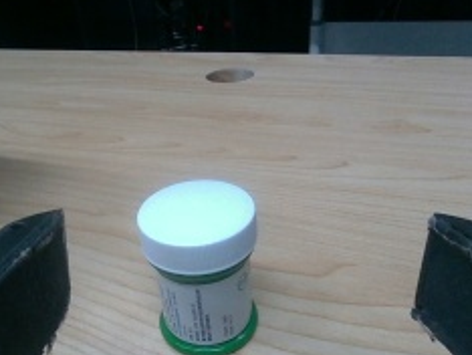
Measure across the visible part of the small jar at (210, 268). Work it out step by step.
Physical size ≈ 3.2 cm
Opposite edges: (157, 270), (249, 268)
Size in the image = √((249 - 157)² + (270 - 268)²) = 92 px
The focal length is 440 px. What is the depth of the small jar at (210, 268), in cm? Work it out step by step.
Distance = focal length × physical size / size in the image = 440 × 3.2 / 92 = 15.3 cm
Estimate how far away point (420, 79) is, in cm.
38.9
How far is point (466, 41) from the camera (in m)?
1.250
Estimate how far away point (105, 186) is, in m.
0.279
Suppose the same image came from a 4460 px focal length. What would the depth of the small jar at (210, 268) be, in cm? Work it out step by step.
Distance = focal length × physical size / size in the image = 4460 × 3.2 / 92 = 155.1 cm
